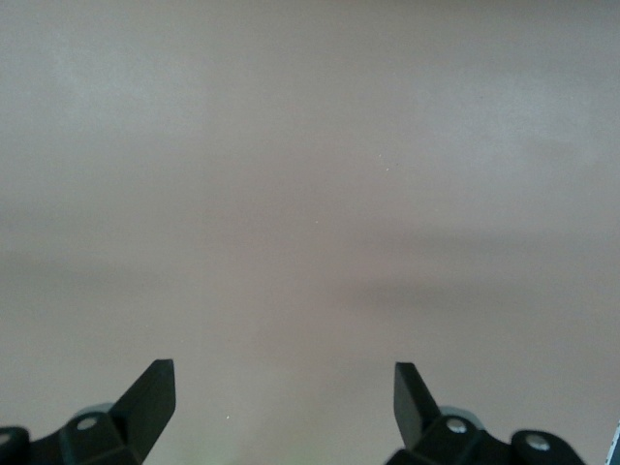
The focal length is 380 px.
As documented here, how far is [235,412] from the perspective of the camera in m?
0.612

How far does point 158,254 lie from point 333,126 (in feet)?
1.024

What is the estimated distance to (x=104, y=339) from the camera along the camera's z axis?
1.878 feet

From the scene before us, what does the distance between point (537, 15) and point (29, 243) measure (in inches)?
30.26

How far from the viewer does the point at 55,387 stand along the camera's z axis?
58.6cm

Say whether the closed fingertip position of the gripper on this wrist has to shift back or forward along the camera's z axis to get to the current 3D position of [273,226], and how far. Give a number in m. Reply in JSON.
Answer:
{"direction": "forward", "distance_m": 0.381}

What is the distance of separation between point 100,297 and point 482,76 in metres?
0.635

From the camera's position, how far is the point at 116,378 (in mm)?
588

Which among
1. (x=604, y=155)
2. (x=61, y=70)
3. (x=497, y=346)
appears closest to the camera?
(x=61, y=70)

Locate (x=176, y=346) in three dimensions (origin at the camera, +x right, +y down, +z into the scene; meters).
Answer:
(-0.211, 0.175, 0.580)

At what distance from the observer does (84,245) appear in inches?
21.18

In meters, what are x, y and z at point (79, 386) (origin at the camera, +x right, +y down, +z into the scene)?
(-0.368, 0.241, 0.588)

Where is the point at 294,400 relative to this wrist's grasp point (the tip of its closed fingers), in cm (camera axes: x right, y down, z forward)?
(-1.9, 21.3, 44.7)

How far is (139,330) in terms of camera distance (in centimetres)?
57.2

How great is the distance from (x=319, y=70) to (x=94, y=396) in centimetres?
60.5

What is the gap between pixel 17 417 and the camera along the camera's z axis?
59.4 cm

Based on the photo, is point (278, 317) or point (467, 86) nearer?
point (467, 86)

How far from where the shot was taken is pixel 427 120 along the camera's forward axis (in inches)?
20.48

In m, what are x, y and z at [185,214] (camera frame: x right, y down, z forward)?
(-0.181, -0.028, 0.535)

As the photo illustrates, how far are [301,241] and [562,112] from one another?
41.2cm

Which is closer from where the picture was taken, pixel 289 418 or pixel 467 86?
pixel 467 86

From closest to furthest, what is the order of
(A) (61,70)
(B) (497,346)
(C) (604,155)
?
(A) (61,70) → (C) (604,155) → (B) (497,346)

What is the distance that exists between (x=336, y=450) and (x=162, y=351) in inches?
13.33

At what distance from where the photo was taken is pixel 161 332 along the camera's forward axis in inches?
22.61

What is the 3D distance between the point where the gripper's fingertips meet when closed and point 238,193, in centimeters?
39.8

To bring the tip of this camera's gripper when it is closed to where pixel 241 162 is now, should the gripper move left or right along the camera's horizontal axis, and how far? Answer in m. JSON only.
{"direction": "left", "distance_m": 0.088}

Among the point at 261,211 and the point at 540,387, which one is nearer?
the point at 261,211
